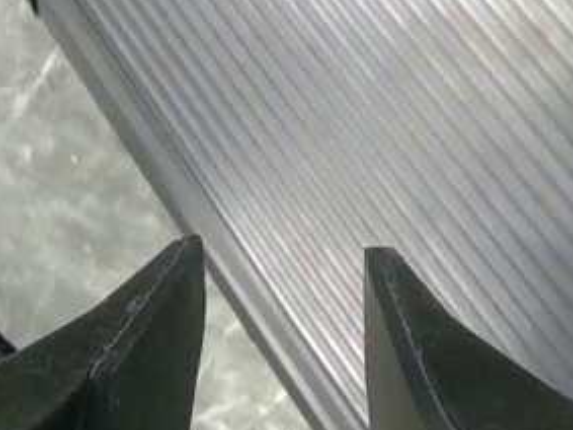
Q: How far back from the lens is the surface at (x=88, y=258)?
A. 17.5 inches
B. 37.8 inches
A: A
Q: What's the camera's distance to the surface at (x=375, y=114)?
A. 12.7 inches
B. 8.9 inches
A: B
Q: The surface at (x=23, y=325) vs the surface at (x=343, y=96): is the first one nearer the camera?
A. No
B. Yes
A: A
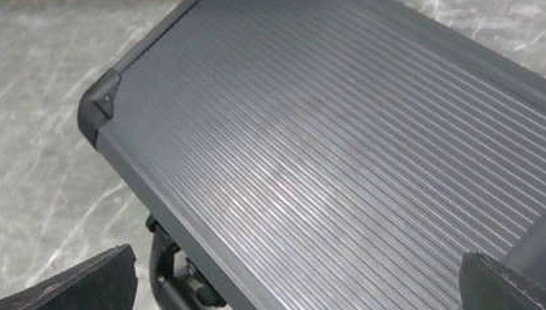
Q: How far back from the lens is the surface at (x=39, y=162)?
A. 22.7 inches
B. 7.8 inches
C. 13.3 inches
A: A
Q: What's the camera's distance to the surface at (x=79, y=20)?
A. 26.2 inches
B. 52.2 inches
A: A
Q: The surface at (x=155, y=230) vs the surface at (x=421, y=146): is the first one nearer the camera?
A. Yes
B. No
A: B
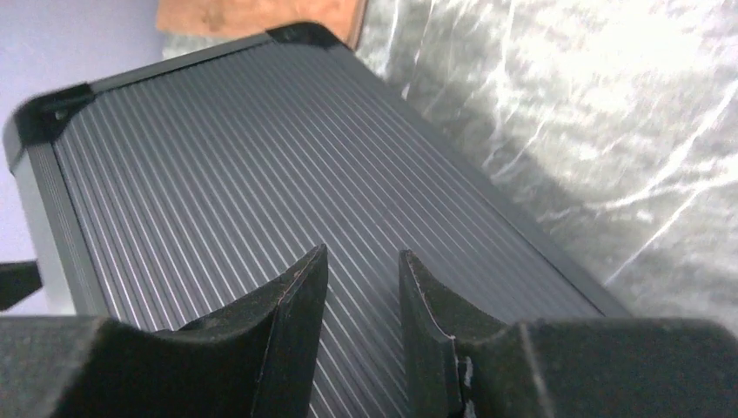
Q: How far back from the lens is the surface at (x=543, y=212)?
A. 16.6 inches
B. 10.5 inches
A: B
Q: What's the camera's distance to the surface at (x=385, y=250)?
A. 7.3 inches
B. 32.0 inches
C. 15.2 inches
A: A
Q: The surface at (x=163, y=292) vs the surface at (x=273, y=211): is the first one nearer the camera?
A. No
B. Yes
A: B
